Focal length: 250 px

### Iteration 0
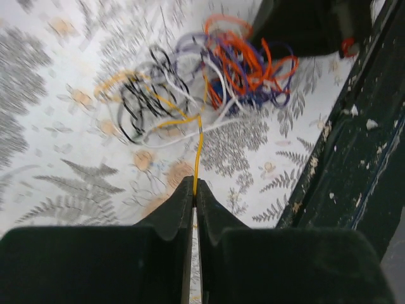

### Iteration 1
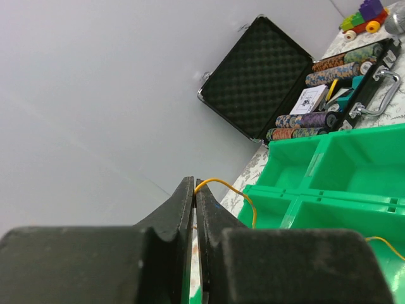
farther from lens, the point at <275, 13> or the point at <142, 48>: The point at <275, 13>
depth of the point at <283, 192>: 41 centimetres
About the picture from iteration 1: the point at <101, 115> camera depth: 59 centimetres
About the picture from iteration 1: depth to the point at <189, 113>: 66 centimetres
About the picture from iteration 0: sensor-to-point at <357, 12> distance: 14 centimetres
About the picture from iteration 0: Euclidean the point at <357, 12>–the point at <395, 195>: 24 centimetres
